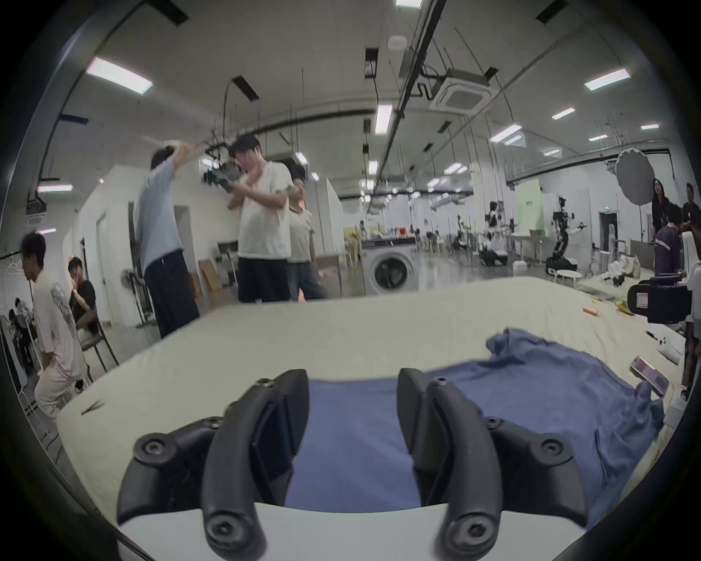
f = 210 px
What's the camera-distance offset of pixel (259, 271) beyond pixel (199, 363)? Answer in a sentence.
Pixel (259, 271) sits 80.8cm further back.
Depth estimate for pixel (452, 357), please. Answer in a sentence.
Pixel (452, 357) sits about 44.4cm away.
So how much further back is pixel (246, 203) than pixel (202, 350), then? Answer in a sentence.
Pixel (246, 203) is 68.4cm farther back.
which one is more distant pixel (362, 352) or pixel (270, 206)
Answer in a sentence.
I think pixel (270, 206).
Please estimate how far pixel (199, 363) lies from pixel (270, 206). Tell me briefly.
Straight line: 105.6cm.
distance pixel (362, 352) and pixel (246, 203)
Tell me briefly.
Around 125.7cm, point to point.
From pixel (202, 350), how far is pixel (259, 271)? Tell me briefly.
approx 79.4cm
